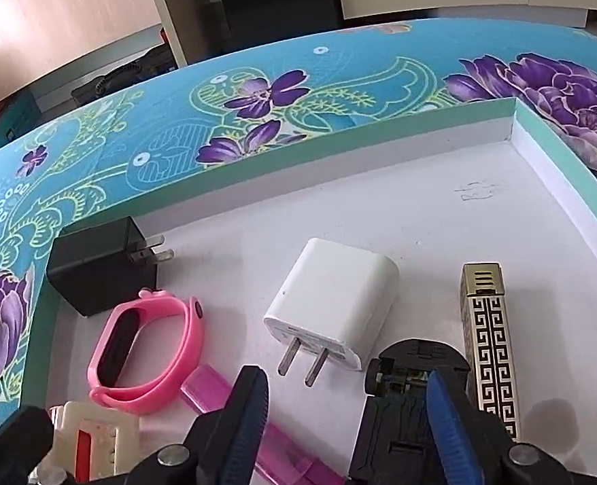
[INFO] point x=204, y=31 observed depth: 116.4 centimeters
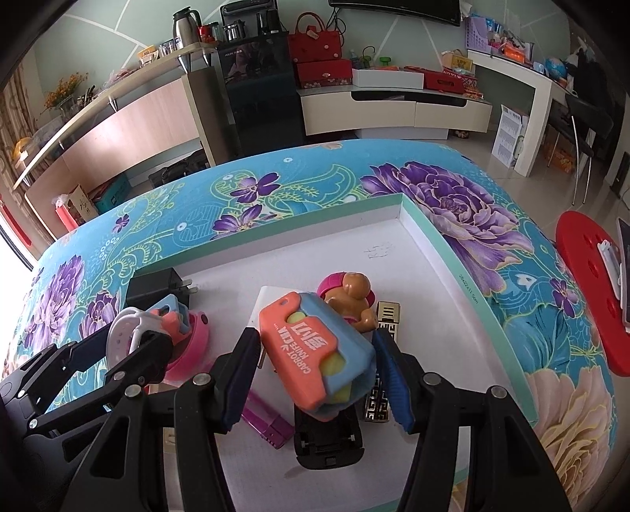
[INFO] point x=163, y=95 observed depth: 85.4 centimeters
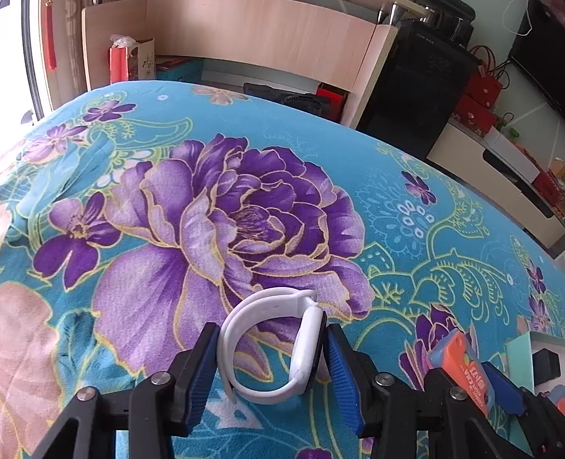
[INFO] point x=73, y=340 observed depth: 9.6 centimeters
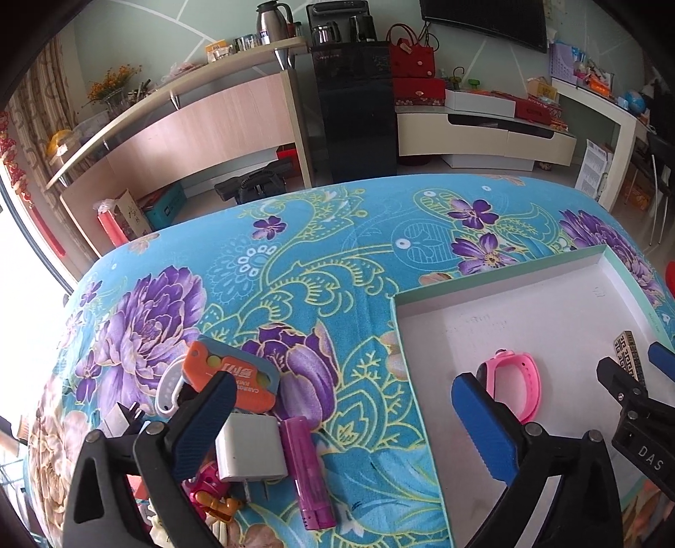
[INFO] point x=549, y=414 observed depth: 13.1 centimeters
